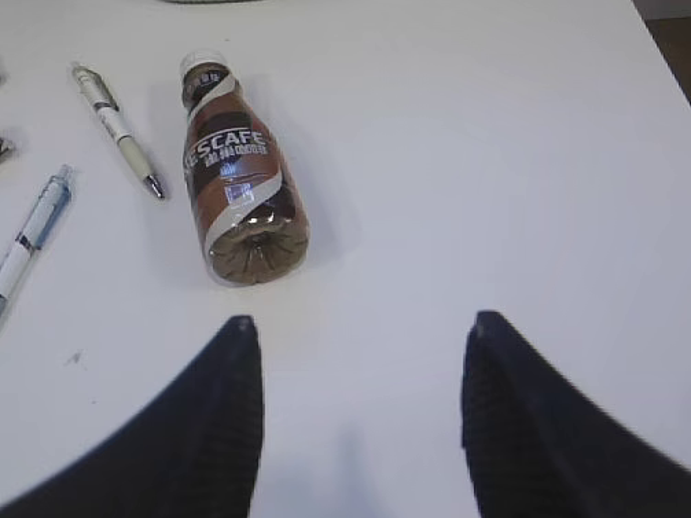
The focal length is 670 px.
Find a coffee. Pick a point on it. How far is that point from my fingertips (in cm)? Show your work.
Where the fingertips would meet: pixel (358, 332), depth ≈ 12.1 cm
Coffee: pixel (235, 172), depth ≈ 35.7 cm
Forward = object depth - fingertip depth = 35.7 - 12.1 = 23.6 cm
Right of the fingertips ≈ -6.8 cm
Down from the fingertips ≈ -3.5 cm
Straight-line distance = √(forward² + right² + down²) = √(23.6² + (-6.8)² + (-3.5)²) = 24.8 cm
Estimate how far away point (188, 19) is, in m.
0.53
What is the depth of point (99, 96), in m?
0.46
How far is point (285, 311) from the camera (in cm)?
37.1
